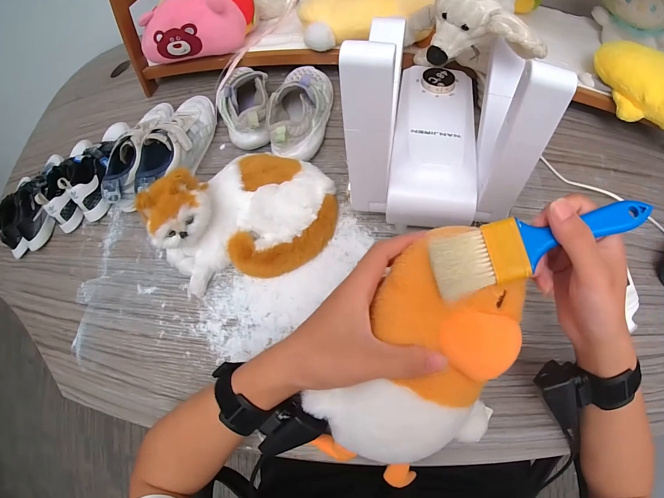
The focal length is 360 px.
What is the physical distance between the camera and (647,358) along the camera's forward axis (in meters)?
0.288

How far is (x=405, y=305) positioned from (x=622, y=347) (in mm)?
173

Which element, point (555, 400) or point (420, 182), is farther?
point (420, 182)

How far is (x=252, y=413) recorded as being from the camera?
0.849 ft

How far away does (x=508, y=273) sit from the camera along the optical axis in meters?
0.213

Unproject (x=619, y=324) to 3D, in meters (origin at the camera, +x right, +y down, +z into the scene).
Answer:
(0.201, 0.053, 0.190)

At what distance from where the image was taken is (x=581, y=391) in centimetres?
22.7

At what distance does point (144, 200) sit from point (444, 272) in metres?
0.285

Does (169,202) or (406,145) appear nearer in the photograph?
(169,202)

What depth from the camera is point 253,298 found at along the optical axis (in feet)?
1.247

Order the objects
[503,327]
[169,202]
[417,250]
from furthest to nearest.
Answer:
[169,202], [417,250], [503,327]

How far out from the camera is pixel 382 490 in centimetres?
34.4

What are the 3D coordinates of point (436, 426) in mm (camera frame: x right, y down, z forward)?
(71, 131, 232)

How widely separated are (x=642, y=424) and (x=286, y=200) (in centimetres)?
42.2

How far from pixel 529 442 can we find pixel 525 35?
38.7 centimetres

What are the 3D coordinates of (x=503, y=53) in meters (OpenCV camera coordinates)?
(0.153, -0.197, 0.283)

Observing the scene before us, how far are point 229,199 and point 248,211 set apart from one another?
0.026 m

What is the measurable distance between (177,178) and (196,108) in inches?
7.88

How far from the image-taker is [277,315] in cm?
36.9

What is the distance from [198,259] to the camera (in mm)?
381

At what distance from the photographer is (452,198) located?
0.338 m

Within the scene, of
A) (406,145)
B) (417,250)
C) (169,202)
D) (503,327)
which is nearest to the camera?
(503,327)

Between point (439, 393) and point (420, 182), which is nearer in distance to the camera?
point (439, 393)
